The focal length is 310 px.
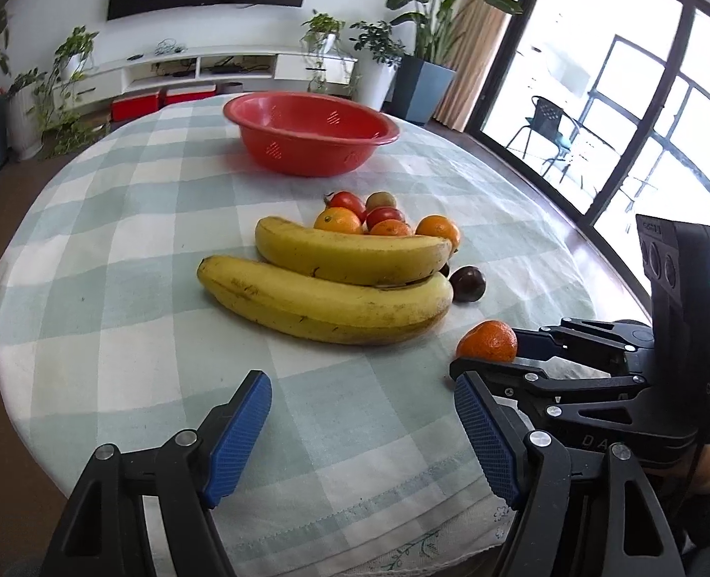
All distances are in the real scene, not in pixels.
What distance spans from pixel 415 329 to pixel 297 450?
9.0 cm

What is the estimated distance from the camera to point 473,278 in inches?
8.33

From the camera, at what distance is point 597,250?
1630mm

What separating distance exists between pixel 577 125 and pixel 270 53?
2883mm

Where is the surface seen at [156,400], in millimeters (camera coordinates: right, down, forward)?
(-103, 57, 127)

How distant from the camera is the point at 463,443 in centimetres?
14.8

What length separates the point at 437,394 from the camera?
0.166 meters

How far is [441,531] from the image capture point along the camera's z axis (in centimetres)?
11.2

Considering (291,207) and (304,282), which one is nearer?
(304,282)

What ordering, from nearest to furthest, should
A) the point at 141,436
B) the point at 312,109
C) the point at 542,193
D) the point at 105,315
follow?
1. the point at 141,436
2. the point at 105,315
3. the point at 312,109
4. the point at 542,193

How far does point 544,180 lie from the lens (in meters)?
1.956

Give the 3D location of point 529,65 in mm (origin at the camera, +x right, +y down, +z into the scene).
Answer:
(1661, -2175, 2014)

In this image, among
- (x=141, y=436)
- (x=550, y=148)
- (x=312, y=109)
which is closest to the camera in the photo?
(x=141, y=436)

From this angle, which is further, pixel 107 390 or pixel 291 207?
pixel 291 207

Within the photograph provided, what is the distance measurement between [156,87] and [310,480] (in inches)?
89.60

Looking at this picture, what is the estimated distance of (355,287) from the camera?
0.171 metres

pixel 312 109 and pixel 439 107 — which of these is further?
pixel 439 107

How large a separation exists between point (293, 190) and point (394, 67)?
211.8 cm

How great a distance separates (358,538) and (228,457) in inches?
3.32

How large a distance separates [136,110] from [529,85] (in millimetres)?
3370

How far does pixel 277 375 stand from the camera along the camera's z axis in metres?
0.154

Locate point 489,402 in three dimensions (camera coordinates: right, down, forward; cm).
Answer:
(4.2, 3.6, 8.5)

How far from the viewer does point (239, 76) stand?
1.528 meters
